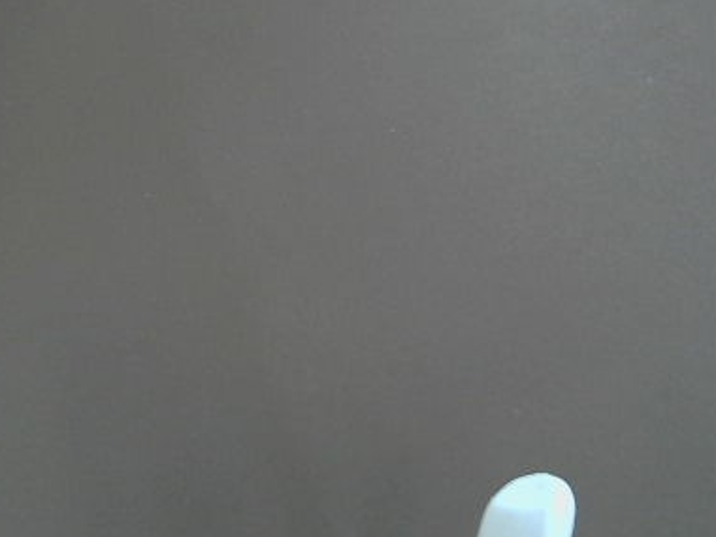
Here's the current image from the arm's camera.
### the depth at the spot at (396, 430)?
27.7 cm

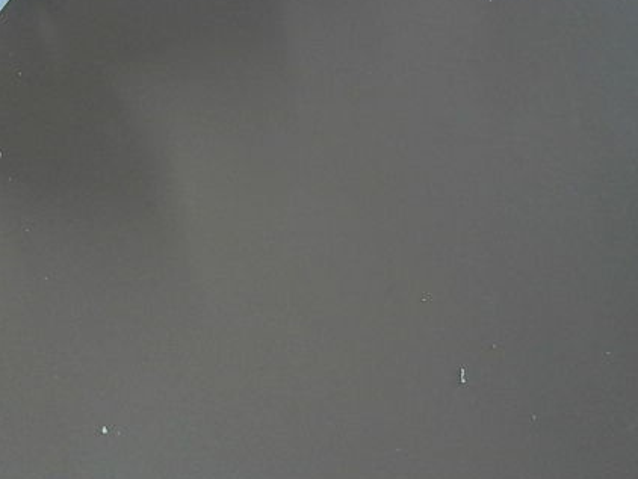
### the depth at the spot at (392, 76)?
35.7 cm

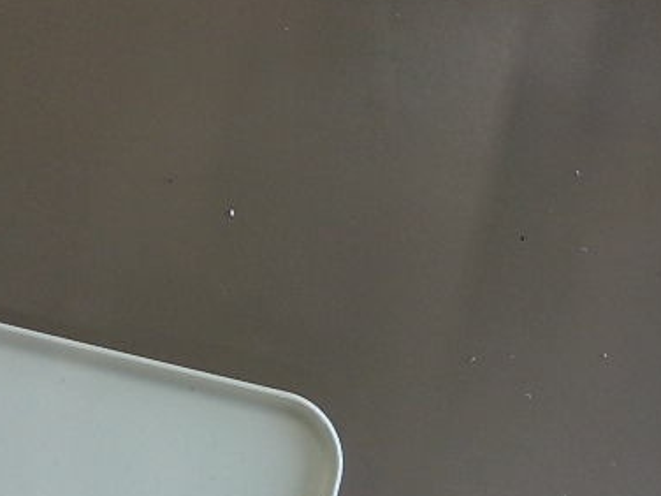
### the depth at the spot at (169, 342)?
41.3 cm

